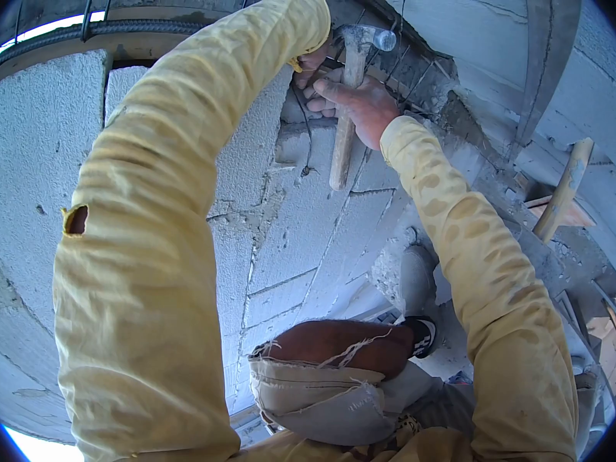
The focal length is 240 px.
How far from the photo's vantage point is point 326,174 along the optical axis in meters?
0.380

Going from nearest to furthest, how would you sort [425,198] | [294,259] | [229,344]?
[425,198] < [294,259] < [229,344]

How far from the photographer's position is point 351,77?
24.0 centimetres

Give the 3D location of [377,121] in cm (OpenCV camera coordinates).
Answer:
(8.0, -12.4, 24.1)

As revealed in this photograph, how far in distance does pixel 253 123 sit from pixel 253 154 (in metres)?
0.040

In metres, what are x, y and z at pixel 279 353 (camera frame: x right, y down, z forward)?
(-0.029, 0.127, 0.220)

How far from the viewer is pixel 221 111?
0.453ft

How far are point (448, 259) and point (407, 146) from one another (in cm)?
12.9

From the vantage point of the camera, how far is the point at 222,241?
0.325 metres

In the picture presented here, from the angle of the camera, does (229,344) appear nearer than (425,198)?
No

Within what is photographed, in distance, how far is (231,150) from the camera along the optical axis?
24.5 centimetres

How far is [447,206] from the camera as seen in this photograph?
204 mm

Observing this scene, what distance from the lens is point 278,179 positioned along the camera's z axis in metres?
0.323

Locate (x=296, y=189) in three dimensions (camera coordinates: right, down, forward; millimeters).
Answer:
(-17, -63, 360)

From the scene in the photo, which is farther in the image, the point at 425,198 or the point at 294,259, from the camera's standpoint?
the point at 294,259

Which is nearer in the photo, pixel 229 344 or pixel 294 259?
pixel 294 259

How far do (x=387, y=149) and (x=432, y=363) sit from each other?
0.609 metres

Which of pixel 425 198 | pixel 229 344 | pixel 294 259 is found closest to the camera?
pixel 425 198

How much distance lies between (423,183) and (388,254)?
0.389 metres

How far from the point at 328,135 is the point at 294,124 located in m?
0.053

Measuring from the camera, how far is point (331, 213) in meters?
0.472

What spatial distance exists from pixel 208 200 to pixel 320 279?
51.7cm

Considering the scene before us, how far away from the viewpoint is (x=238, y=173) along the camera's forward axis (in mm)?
273
